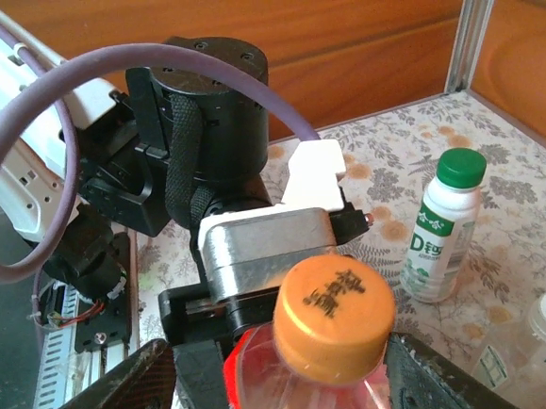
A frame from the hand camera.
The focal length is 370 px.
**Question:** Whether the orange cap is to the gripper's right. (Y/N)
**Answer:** Y

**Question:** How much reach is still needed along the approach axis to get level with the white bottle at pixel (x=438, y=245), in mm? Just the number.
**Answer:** 259

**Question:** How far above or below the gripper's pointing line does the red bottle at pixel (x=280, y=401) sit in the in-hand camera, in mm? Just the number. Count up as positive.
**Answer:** -31

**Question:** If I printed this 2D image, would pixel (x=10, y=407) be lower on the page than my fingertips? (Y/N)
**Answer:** Y

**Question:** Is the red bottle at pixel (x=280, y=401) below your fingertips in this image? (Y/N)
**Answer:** Y

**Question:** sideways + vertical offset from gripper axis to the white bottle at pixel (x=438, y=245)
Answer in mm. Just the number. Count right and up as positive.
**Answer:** [168, -113]

